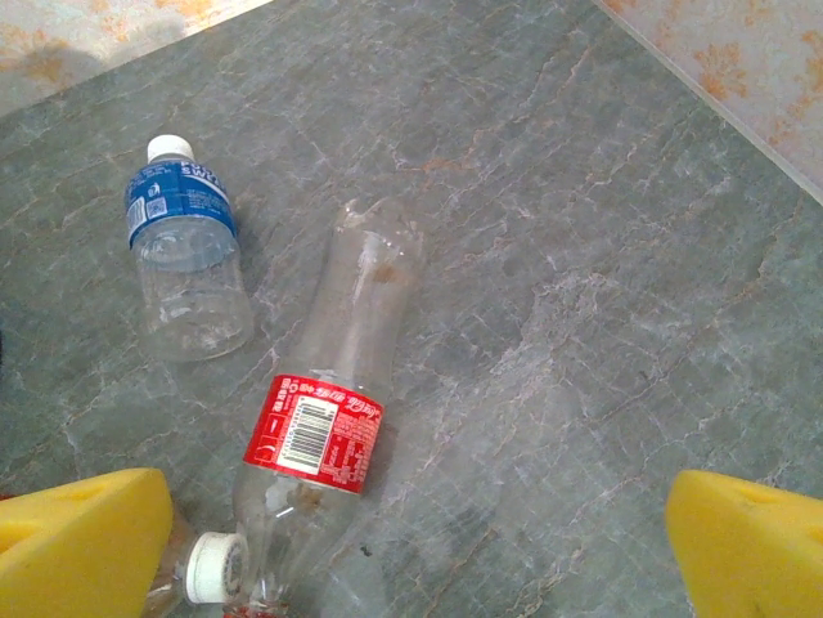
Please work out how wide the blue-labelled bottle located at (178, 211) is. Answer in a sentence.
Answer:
That'd be about 5.9 centimetres.
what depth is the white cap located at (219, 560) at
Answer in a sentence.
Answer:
It's 23.2 centimetres away.
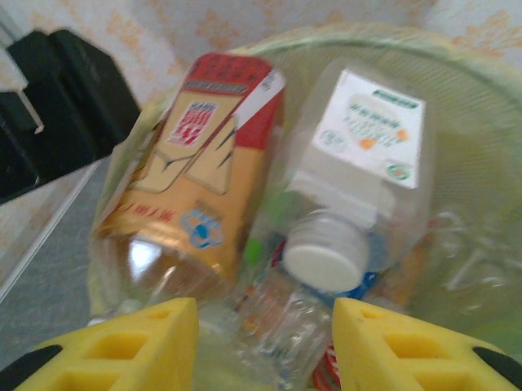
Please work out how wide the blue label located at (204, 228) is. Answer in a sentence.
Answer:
That'd be about 1.4 centimetres.
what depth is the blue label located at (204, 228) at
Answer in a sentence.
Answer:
It's 13.0 centimetres away.
